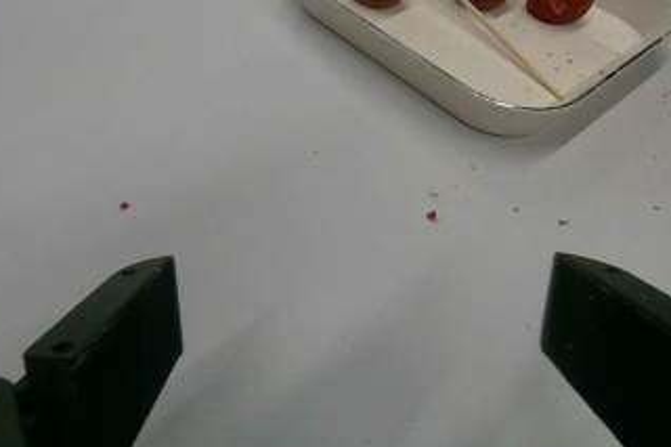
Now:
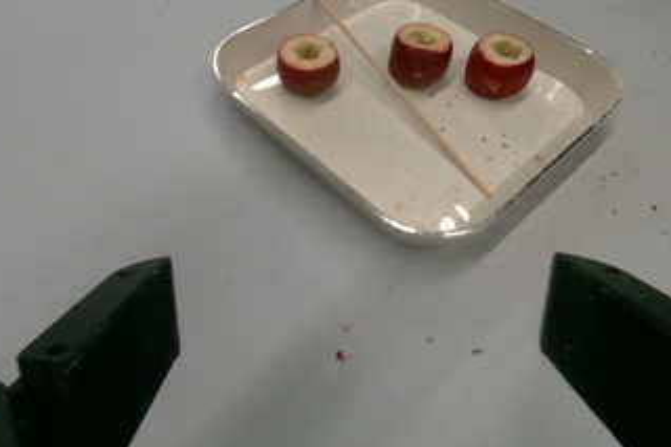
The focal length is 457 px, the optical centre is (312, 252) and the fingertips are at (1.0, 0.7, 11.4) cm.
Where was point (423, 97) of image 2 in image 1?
[489, 17]
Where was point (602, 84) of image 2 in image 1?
[661, 13]
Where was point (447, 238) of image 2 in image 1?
[528, 112]
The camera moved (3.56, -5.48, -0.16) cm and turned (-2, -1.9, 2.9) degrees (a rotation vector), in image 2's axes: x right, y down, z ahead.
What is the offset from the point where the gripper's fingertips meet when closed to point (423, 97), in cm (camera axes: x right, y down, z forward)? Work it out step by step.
Same point in image 1: (489, 17)
Lens distortion: small
Corrected for the turn = (489, 17) rotated by (2, 1.9, -2.9) degrees = (497, -16)
Parallax in y = -16 - 97 = -113 px
Pixels from centre = -16 - 252 = -268 px
Depth = (focal length * move down - pixels from centre * move ahead) / parallax = (457 * (-5.48) - (-268) * (-0.16)) / (-113) = (-2504.36 - 42.88) / (-113) = -2547.24 / (-113) = 22.5 cm
Right of the camera = (x - centre x) * depth / focal length = (423 - 312) * 22.5 / 457 = 5.5 cm
Down from the camera = (y - centre y) * depth / focal length = (97 - 252) * 22.5 / 457 = -7.6 cm
From the fingertips = (right, down, depth) - fingertips = (5.5, -7.6, 22.5) - (1.0, 0.7, 11.4) = (4.5, -8.3, 11.1) cm
Is that point where the fingertips would close? no
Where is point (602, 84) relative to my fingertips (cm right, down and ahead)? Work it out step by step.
Same point in image 1: (661, 13)
Lens distortion: small
Corrected for the turn = (661, 13) rotated by (2, 1.9, -2.9) degrees = (679, -33)
Parallax in y = -33 - 84 = -117 px
Pixels from centre = -33 - 252 = -285 px
Depth = (focal length * move down - pixels from centre * move ahead) / parallax = (457 * (-5.48) - (-285) * (-0.16)) / (-117) = (-2504.36 - 45.6) / (-117) = -2549.96 / (-117) = 21.8 cm
Right of the camera ~ 14.0 cm
Down from the camera ~ -8.1 cm
From the fingertips = (right, down, depth) - fingertips = (14.0, -8.1, 21.8) - (1.0, 0.7, 11.4) = (13.0, -8.8, 10.4) cm
Is that point where the fingertips would close? no
